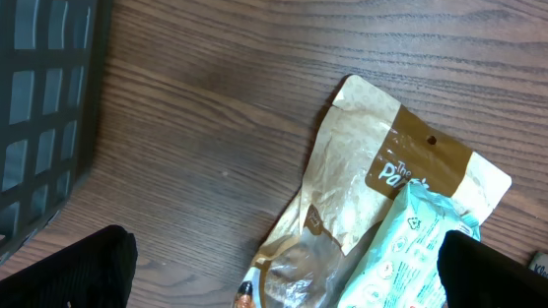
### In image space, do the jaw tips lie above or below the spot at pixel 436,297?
above

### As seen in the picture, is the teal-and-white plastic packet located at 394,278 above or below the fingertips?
below

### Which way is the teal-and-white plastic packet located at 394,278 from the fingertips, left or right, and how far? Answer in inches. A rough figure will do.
right: 3in

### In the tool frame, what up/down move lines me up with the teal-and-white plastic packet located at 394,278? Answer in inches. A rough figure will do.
down: 4in

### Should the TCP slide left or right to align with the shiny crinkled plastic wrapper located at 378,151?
right

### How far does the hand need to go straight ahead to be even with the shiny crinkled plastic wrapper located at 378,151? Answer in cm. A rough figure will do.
12cm

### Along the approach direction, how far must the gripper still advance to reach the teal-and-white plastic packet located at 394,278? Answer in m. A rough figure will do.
0.08m

